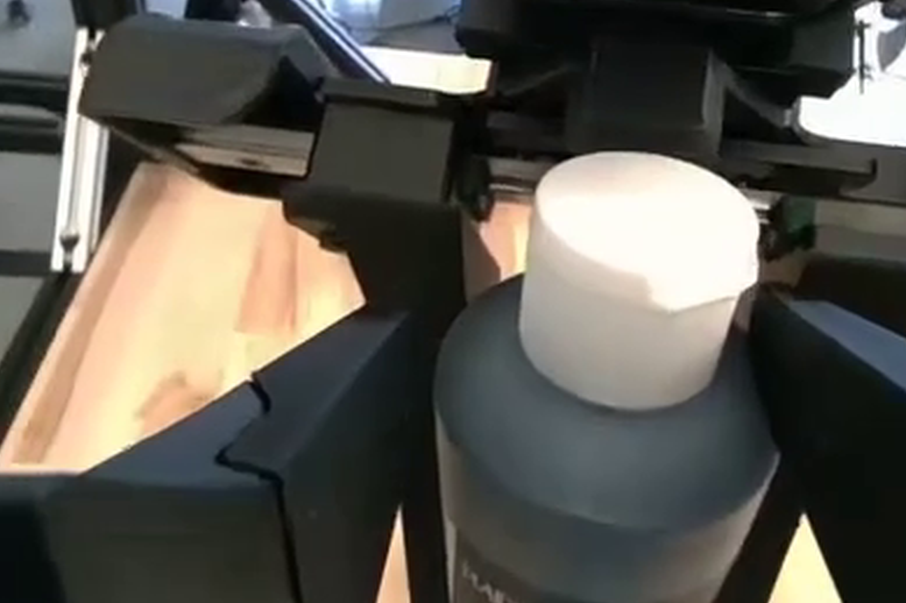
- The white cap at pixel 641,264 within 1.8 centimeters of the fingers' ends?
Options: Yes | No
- No
